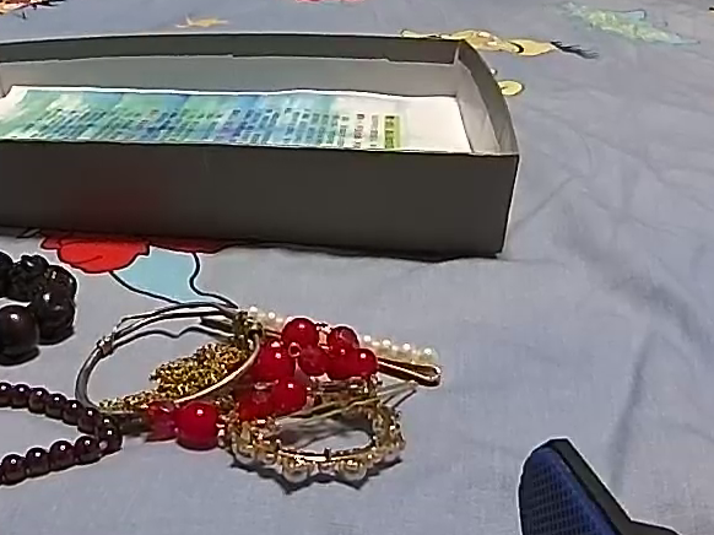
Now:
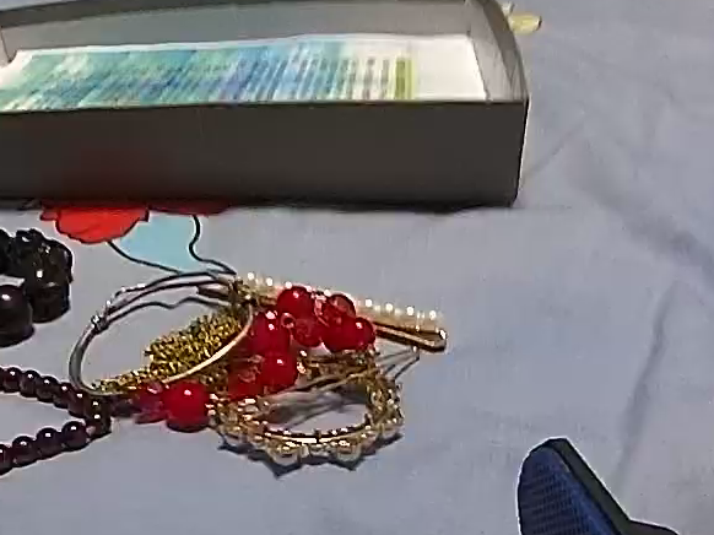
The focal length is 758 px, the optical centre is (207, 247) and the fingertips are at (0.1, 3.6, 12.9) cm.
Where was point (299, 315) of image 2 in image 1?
[305, 345]
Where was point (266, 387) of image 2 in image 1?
[275, 409]
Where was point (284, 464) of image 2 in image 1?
[293, 481]
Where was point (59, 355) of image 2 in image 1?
[65, 375]
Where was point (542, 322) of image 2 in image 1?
[530, 362]
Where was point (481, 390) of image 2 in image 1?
[476, 421]
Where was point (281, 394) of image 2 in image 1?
[286, 419]
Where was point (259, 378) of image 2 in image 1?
[269, 401]
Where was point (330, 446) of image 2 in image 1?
[338, 465]
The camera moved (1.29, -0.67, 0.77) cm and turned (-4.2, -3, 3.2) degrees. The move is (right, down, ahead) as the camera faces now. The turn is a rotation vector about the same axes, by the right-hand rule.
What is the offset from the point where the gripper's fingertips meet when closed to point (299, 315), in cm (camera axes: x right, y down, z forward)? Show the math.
Match in image 1: (305, 345)
Lens distortion: small
Corrected for the turn = (305, 345) rotated by (4.2, 3, -3.2) degrees = (349, 283)
Shift in x = 349 - 299 = 50 px
Pixels from centre = 349 - 207 = 142 px
Depth = (focal length * move right - pixels from centre * move ahead) / shift = (758 * 1.29 - 142 * 0.77) / 50 = (977.82 - 109.34) / 50 = 868.48 / 50 = 17.4 cm
Right of the camera = (x - centre x) * depth / focal length = (299 - 207) * 17.4 / 758 = 2.1 cm
Down from the camera = (y - centre y) * depth / focal length = (315 - 247) * 17.4 / 758 = 1.6 cm
Offset = (right, down, depth) - fingertips = (2.1, 1.6, 17.4) - (0.1, 3.6, 12.9) = (2.0, -2.0, 4.5) cm
Between the fingers? no
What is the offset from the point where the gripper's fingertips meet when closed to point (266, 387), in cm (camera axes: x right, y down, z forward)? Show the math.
Match in image 1: (275, 409)
Lens distortion: small
Corrected for the turn = (275, 409) rotated by (4.2, 3, -3.2) degrees = (321, 347)
Shift in x = 321 - 266 = 55 px
Pixels from centre = 321 - 207 = 114 px
Depth = (focal length * move right - pixels from centre * move ahead) / shift = (758 * 1.29 - 114 * 0.77) / 55 = (977.82 - 87.78) / 55 = 890.04 / 55 = 16.2 cm
Right of the camera = (x - centre x) * depth / focal length = (266 - 207) * 16.2 / 758 = 1.3 cm
Down from the camera = (y - centre y) * depth / focal length = (387 - 247) * 16.2 / 758 = 3.0 cm
Offset = (right, down, depth) - fingertips = (1.3, 3.0, 16.2) - (0.1, 3.6, 12.9) = (1.2, -0.6, 3.3) cm
Between the fingers? no
